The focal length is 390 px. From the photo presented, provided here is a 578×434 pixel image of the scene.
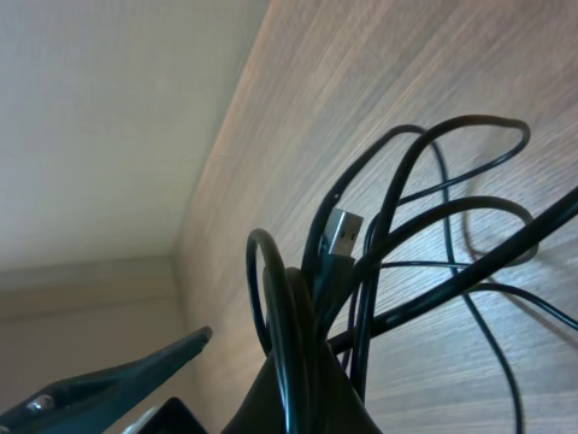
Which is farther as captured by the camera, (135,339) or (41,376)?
(135,339)

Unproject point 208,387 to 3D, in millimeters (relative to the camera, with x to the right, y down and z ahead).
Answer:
(-168, 360, 832)

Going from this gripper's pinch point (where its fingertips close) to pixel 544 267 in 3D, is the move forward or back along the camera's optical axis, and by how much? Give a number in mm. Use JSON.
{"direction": "forward", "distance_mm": 118}

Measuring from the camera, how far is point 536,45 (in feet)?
0.681

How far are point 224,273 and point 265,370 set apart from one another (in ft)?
2.045

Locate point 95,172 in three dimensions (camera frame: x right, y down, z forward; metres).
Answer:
(-0.334, -0.076, 0.689)

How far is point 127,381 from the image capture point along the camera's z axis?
0.117 meters

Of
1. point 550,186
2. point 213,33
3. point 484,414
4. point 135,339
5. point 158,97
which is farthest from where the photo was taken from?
point 135,339

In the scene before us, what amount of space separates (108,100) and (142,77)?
0.210ft

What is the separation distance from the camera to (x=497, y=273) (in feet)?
0.780

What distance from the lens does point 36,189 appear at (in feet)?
2.249

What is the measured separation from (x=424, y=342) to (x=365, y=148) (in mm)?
167

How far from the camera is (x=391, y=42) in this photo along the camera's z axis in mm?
301

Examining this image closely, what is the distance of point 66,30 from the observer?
0.458 m

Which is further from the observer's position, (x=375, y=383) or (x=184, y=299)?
(x=184, y=299)

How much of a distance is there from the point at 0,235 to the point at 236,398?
55.1cm

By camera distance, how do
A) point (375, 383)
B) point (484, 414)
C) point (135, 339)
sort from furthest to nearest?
point (135, 339) → point (375, 383) → point (484, 414)

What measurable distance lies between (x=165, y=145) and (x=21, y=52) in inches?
9.54

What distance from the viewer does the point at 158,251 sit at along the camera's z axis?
1015 millimetres

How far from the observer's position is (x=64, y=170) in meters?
0.663

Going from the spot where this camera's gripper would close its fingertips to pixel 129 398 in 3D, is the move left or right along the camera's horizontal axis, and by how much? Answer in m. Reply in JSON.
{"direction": "left", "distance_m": 0.050}

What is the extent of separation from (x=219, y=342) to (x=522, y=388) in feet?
1.955

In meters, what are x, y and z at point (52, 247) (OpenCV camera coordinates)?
(-0.509, 0.066, 0.859)

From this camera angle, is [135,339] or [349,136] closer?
[349,136]

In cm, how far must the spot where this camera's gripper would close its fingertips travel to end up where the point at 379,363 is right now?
27.6

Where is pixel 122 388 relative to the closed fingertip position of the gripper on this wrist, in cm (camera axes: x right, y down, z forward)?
(-5.2, 1.5, 2.0)

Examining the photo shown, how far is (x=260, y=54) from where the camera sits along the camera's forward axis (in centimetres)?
50.4
